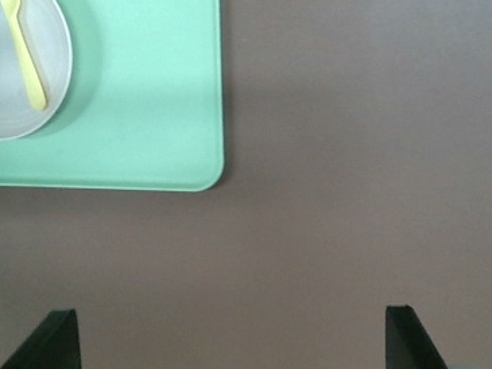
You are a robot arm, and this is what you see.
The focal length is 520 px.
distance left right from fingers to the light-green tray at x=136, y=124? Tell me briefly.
Looks like 13.0 centimeters to the left.
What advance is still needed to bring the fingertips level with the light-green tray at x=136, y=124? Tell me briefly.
41.8 centimeters.
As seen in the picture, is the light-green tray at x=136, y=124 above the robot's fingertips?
Yes.
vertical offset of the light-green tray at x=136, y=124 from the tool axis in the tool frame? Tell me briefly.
Should be 1.3 centimeters up.
